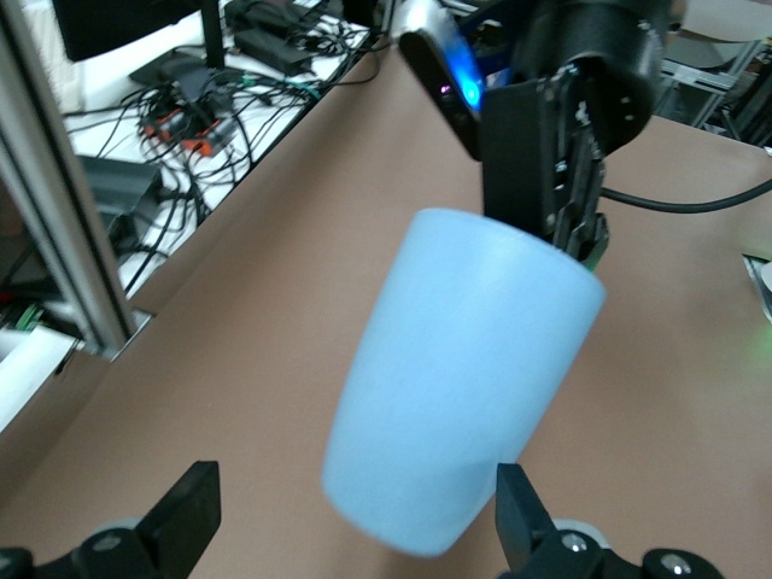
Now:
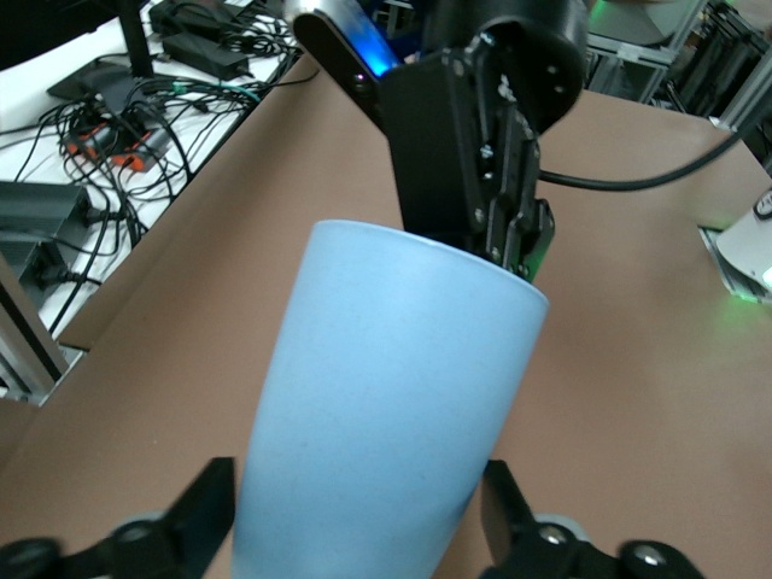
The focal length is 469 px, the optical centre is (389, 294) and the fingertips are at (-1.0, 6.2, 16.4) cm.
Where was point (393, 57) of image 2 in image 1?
[479, 73]
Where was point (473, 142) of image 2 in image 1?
[552, 158]
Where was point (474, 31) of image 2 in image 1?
[561, 62]
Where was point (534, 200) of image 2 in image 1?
[595, 213]
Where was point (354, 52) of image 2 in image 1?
[446, 67]
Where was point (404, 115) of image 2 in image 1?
[498, 129]
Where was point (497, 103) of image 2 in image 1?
[574, 125]
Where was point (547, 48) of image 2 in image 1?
[623, 81]
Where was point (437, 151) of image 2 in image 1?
[524, 158]
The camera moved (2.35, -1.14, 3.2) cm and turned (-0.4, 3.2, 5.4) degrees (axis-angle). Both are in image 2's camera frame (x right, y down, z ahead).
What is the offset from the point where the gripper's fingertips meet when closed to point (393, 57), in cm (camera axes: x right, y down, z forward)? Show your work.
Same point in image 1: (479, 73)
Lens distortion: small
Corrected for the turn = (479, 73) rotated by (0.4, -3.2, -5.4) degrees = (431, 65)
Disparity in x = 431 - 393 = 38 px
Pixels from centre = 431 - 389 = 42 px
Depth = (focal length · move right - pixels from centre · move ahead) / disparity = (469 · 2.35 - 42 · 3.2) / 38 = (1102.15 - 134.4) / 38 = 967.75 / 38 = 25.5 cm
Right of the camera ≈ 0.2 cm
Down from the camera ≈ -13.1 cm
From the fingertips = (right, down, depth) - fingertips = (0.2, -13.1, 25.5) - (-1.0, 6.2, 16.4) = (1.2, -19.3, 9.1) cm
If I closed now, would that point be between the fingertips? no
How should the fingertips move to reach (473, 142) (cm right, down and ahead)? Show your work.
Same point in image 1: (552, 158)
Lens distortion: small
Corrected for the turn = (552, 158) rotated by (0.4, -3.2, -5.4) degrees = (510, 143)
Disparity in x = 510 - 473 = 37 px
Pixels from centre = 510 - 389 = 121 px
Depth = (focal length · move right - pixels from centre · move ahead) / disparity = (469 · 2.35 - 121 · 3.2) / 37 = (1102.15 - 387.2) / 37 = 714.95 / 37 = 19.3 cm
Right of the camera = (x - centre x) · depth / focal length = (473 - 389) · 19.3 / 469 = 3.5 cm
Down from the camera = (y - centre y) · depth / focal length = (142 - 294) · 19.3 / 469 = -6.3 cm
From the fingertips = (right, down, depth) - fingertips = (3.5, -6.3, 19.3) - (-1.0, 6.2, 16.4) = (4.5, -12.5, 2.9) cm
If I closed now, would that point be between the fingertips? no
